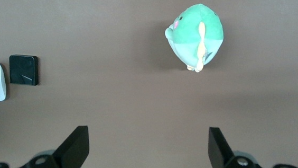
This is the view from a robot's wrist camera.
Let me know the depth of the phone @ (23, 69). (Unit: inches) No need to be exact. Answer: 23 inches
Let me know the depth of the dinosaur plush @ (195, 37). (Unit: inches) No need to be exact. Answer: 16 inches
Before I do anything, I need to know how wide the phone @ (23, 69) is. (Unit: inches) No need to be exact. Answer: 3 inches
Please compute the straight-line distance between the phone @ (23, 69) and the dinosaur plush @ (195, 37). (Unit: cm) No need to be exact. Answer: 50 centimeters
